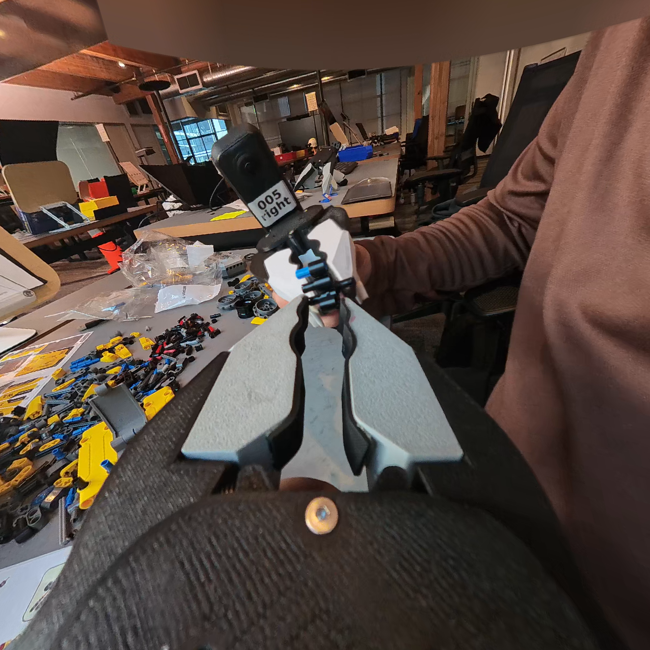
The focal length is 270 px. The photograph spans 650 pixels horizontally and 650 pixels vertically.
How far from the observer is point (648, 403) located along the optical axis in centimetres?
12.7

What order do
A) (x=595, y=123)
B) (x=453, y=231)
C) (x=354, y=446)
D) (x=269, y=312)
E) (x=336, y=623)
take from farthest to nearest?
(x=269, y=312), (x=453, y=231), (x=595, y=123), (x=354, y=446), (x=336, y=623)

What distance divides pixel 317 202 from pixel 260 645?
0.776m

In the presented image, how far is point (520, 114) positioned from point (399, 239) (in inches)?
45.37

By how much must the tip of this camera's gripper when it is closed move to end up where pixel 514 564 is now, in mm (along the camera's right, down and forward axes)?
(31, 54, -108)

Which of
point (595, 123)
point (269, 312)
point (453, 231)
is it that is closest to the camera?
point (595, 123)

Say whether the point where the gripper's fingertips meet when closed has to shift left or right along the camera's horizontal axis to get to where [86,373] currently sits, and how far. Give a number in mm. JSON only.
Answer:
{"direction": "left", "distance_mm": 300}

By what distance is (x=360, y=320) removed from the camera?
0.364 ft

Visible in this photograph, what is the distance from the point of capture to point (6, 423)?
27.6 cm

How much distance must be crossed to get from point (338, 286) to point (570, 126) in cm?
23.4

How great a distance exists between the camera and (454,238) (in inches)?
13.16

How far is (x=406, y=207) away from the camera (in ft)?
12.012

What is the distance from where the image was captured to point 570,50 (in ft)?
11.469

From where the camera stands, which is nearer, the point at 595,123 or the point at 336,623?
the point at 336,623

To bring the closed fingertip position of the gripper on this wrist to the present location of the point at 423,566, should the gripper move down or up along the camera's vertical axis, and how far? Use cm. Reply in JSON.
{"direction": "down", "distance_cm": 5.4}

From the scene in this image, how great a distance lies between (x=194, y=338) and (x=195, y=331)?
0.010 m

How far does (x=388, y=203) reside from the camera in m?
0.610

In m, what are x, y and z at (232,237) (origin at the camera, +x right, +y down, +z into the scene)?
(-0.257, -0.243, 0.757)

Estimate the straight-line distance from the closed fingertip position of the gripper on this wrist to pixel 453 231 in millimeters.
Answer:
263

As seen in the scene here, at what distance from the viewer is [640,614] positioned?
0.116 m

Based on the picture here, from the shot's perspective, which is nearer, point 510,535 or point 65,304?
point 510,535

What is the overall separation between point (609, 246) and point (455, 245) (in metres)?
0.177

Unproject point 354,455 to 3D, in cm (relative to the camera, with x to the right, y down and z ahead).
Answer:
(0.8, 3.6, 7.5)

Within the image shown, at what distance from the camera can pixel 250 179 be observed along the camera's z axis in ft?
0.769

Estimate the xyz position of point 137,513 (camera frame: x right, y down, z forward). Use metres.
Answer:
(-0.037, 0.037, 0.053)

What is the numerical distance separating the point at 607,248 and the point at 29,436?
1.568 ft

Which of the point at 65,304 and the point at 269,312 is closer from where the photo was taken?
the point at 269,312
